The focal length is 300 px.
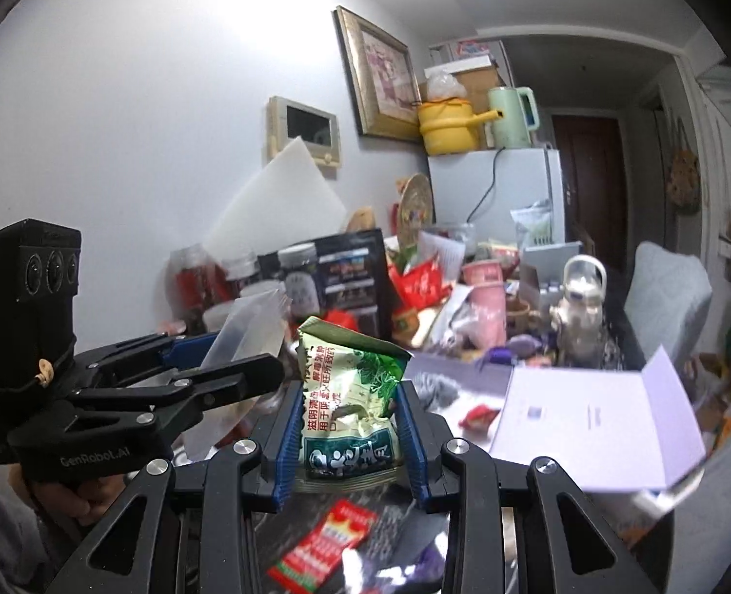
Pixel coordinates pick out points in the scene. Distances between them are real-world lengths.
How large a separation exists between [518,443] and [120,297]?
0.589 metres

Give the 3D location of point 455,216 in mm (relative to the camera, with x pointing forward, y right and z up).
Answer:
(1094, 346, 309)

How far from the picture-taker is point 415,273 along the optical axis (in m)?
0.699

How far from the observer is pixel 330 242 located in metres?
0.517

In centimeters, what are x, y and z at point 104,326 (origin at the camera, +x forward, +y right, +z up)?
(33.3, -40.4, -4.0)

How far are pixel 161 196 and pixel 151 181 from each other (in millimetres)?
33

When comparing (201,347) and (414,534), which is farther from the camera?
(414,534)

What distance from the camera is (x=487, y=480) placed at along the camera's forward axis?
0.060 meters

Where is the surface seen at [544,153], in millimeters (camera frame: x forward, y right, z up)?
(821, 623, 501)

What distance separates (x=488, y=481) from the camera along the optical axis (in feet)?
0.197

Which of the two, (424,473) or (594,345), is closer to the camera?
(424,473)

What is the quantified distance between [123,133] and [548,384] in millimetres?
766

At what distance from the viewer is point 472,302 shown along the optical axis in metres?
0.531

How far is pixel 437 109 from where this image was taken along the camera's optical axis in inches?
35.95

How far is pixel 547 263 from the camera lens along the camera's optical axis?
2.024ft

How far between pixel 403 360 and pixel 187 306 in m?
0.432

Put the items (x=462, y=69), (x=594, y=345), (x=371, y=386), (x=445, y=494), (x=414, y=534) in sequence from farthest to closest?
(x=462, y=69) > (x=594, y=345) > (x=414, y=534) > (x=371, y=386) > (x=445, y=494)

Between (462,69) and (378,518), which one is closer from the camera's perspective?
(378,518)

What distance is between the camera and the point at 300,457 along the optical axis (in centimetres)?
9.7

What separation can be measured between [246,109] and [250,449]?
0.658 meters

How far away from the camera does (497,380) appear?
0.444m

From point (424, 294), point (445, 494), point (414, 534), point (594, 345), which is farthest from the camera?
point (424, 294)

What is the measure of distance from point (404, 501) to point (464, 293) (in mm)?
376
